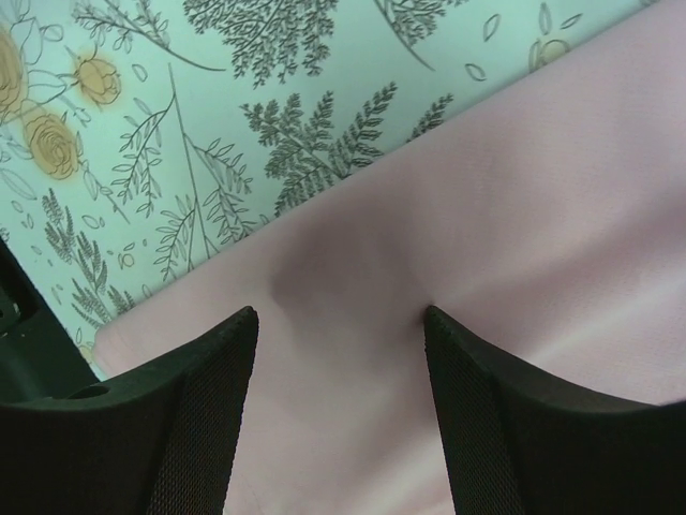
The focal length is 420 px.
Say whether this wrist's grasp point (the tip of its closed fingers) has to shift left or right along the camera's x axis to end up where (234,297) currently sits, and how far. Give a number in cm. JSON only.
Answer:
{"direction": "left", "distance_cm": 4.4}

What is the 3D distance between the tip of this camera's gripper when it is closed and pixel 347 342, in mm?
22

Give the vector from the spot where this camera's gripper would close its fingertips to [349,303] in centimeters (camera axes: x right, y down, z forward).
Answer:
(0.4, -0.4, 1.2)

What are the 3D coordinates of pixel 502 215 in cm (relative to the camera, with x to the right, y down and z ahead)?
(5.1, -1.5, 13.5)

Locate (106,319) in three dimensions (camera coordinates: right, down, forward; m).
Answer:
(-0.114, 0.027, 0.202)

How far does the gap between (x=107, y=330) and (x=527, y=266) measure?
190 millimetres

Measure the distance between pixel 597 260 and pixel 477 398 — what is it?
2.88 inches

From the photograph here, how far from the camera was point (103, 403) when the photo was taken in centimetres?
6.3

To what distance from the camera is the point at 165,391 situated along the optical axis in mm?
76

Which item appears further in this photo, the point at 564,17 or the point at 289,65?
the point at 289,65

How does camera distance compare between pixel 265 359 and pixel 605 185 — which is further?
pixel 265 359

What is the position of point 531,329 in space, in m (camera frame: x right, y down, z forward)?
(0.065, 0.023, 0.145)

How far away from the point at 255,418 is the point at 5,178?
160 mm

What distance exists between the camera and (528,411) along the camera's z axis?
6.5cm

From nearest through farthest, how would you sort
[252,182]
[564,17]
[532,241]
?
[564,17]
[532,241]
[252,182]

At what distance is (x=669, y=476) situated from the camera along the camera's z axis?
41 millimetres

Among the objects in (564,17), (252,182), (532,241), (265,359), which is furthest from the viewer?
(265,359)

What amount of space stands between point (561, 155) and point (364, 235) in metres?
0.067

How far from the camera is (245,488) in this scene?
213 millimetres

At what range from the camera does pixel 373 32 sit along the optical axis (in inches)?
5.08

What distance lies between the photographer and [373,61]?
13.2cm

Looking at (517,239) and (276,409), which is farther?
(276,409)

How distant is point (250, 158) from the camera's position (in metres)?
0.154

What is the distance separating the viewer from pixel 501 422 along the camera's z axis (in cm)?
7.5

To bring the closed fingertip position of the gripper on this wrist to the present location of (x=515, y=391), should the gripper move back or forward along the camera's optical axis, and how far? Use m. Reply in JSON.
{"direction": "back", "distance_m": 0.074}

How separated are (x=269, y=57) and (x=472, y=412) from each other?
12.4 centimetres

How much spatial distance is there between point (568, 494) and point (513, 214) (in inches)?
3.66
